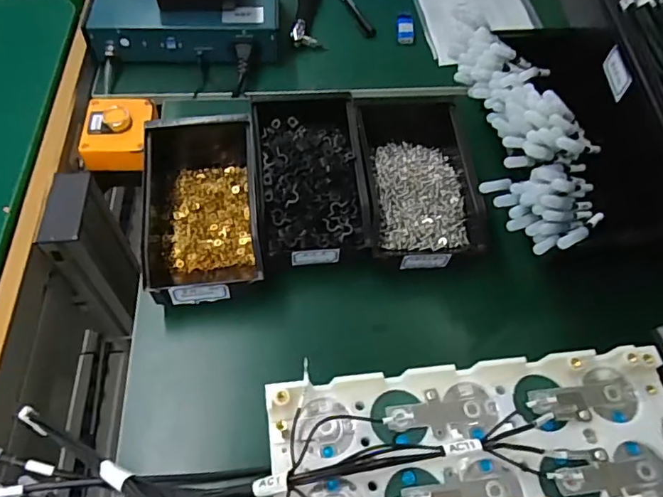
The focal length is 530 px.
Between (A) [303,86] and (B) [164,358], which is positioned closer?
(B) [164,358]

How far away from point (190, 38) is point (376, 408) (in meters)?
0.522

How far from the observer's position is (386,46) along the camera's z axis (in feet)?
2.356

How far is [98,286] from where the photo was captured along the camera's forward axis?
574mm

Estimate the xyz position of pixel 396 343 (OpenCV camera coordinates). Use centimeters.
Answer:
(6.0, 8.7, 49.9)

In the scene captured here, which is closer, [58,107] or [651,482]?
[651,482]

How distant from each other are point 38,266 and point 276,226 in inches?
9.03

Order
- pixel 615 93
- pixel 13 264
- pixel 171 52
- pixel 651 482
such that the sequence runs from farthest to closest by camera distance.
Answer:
pixel 171 52, pixel 615 93, pixel 13 264, pixel 651 482

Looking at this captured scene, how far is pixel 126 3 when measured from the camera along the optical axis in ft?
2.107

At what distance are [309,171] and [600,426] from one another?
0.310 m

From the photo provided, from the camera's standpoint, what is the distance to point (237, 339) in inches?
19.66

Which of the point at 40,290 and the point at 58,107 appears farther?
the point at 58,107

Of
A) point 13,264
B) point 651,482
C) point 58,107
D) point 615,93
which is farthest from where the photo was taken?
point 58,107

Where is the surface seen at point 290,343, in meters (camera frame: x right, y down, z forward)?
(-0.039, 0.088, 0.502)

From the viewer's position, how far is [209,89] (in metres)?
0.652

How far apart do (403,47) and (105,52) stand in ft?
1.254

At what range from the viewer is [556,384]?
327mm

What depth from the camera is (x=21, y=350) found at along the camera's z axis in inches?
18.52

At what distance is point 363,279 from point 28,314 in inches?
12.23

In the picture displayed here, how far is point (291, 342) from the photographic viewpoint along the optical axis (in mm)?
502

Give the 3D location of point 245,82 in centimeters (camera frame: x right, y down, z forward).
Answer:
(-10.6, -20.5, 64.8)

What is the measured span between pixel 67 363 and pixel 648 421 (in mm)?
753

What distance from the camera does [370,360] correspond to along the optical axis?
1.637ft
